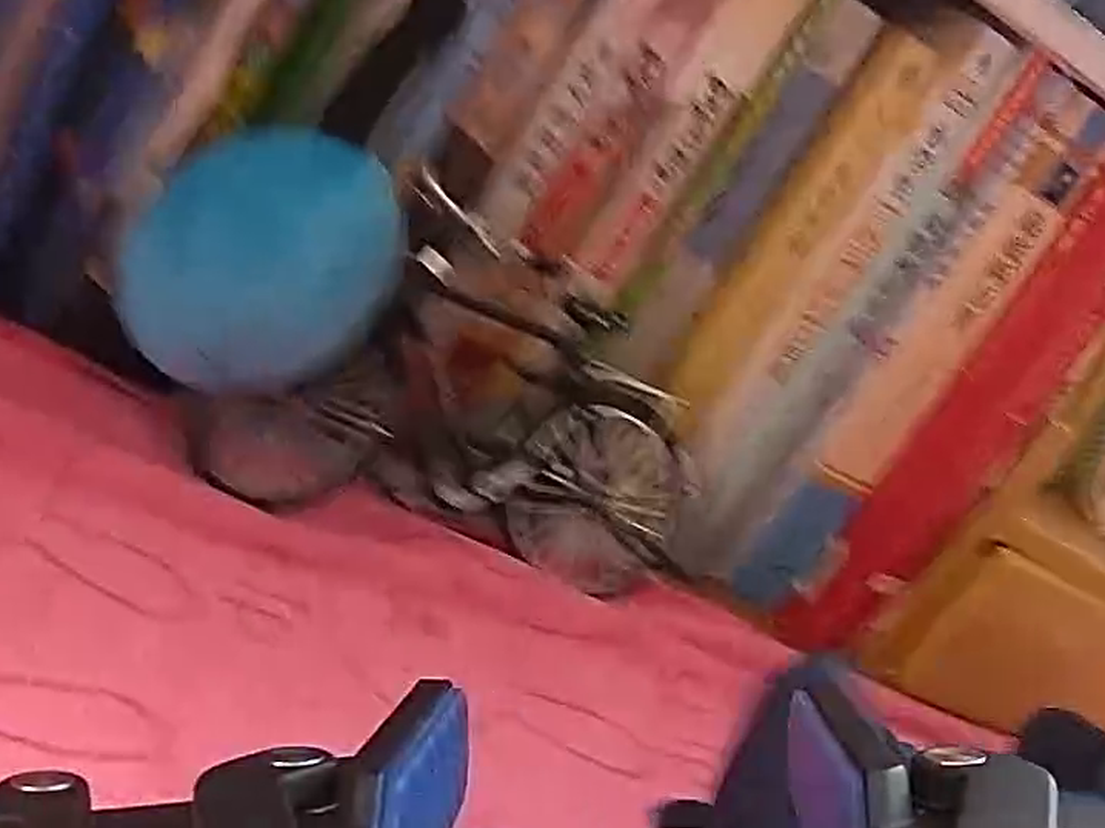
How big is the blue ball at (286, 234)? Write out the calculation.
Actual size ≈ 7.7 cm
Endpoints: (171, 376), (358, 147)
Size in pixels = √((358 − 171)² + (376 − 147)²) = 296 px
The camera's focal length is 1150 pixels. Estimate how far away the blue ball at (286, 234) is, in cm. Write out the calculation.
Depth = focal length × actual size / size in pixels = 1150 × 7.7 / 296 = 29.9 cm
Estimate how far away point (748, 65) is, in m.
0.343
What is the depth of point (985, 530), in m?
0.409
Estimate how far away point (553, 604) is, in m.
0.353
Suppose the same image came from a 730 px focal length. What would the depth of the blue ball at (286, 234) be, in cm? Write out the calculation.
Depth = focal length × actual size / size in pixels = 730 × 7.7 / 296 = 19.0 cm
